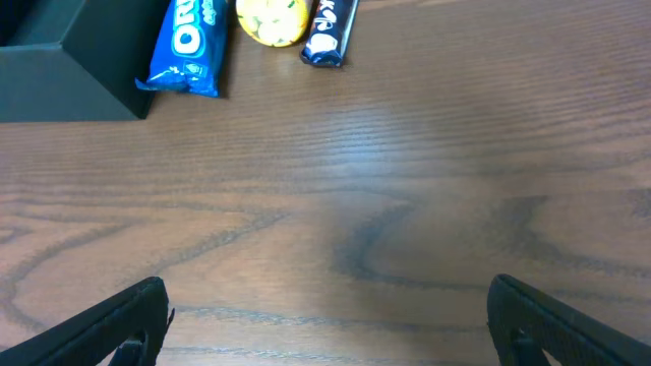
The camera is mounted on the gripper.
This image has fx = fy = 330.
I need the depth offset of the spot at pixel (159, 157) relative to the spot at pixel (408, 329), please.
75 millimeters more distance.
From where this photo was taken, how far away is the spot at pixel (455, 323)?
That's 175 millimeters.
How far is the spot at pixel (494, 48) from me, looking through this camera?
It's 248 millimeters away.
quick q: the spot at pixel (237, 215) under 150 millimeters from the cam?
No
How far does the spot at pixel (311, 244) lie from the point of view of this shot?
About 205 millimeters from the camera.
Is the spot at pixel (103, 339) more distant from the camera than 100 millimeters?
No
